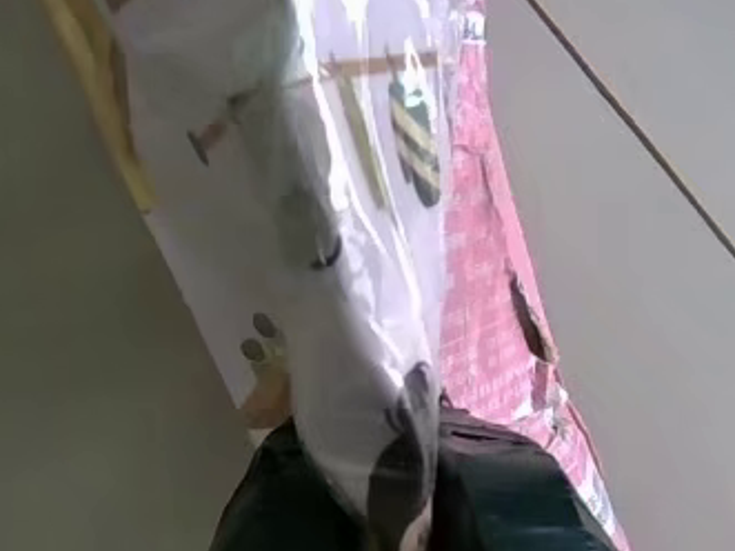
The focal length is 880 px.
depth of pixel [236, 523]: 0.06 m
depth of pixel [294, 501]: 0.07 m
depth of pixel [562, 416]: 0.13 m
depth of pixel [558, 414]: 0.13 m
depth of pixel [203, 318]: 0.08 m
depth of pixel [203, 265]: 0.07 m
